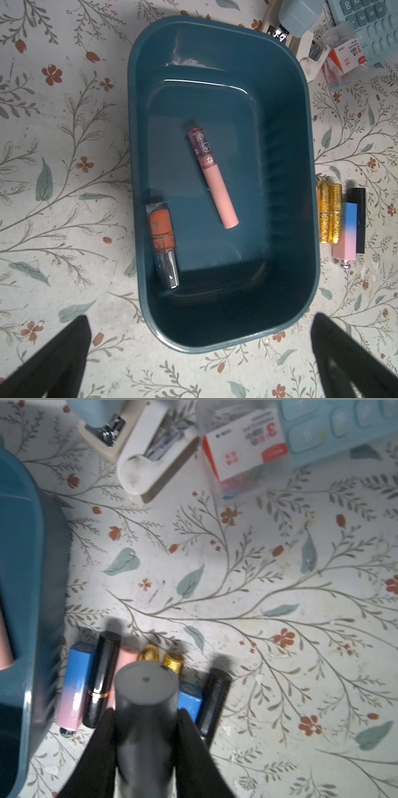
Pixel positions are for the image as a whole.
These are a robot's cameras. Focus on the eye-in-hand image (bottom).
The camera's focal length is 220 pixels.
What's the camera depth reading for pixel (278, 622)? Report lengths in m. -> 0.209 metres.
the depth at pixel (266, 560)? Report lengths in m. -> 0.201 metres.
I'd like the distance from the camera to the silver-grey lipstick at (145, 686). Report lengths in m. -> 0.071 metres.
Under 0.2 metres from the camera, pixel (37, 661)? -> Yes.
Distance between the silver-grey lipstick at (145, 686) and pixel (278, 622) please
Report lengths in m. -> 0.160 metres.
